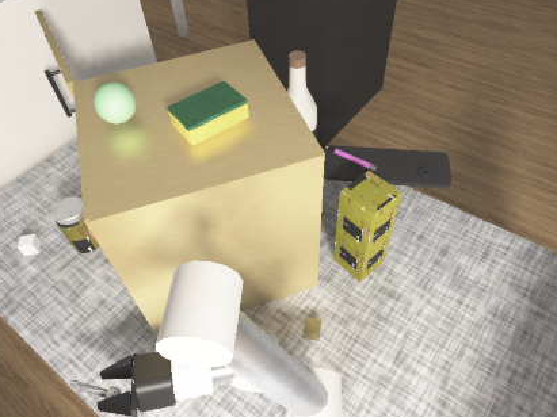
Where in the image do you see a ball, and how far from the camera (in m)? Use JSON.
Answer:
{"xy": [114, 102], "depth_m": 0.581}

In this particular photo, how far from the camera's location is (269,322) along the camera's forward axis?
77.3 cm

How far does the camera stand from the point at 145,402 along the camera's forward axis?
590 millimetres

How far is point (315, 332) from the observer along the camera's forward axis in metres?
0.729

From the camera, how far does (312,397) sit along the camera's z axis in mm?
513

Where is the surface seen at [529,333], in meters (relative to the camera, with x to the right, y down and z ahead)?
(0.423, 0.212, 0.742)

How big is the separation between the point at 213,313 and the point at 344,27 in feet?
4.907

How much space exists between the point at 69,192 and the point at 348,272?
2.177 feet

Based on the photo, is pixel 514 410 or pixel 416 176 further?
pixel 416 176

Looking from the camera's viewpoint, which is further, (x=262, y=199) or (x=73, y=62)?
(x=73, y=62)

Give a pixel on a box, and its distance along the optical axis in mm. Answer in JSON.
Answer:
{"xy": [365, 224], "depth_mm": 696}

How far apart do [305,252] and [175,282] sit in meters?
0.358

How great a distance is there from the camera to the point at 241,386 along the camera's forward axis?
0.645m

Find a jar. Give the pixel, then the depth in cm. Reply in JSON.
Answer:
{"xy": [75, 225], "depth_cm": 81.8}

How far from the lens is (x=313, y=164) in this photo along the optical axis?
567mm

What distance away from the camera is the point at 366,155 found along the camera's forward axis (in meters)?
0.827

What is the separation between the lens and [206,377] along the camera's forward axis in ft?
1.992

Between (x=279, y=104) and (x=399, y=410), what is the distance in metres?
0.500

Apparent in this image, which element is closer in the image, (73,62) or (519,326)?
(519,326)

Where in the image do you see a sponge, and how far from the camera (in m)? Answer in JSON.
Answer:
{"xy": [208, 113], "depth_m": 0.578}

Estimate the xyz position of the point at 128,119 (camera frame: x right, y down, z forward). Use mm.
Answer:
(-213, -125, 612)
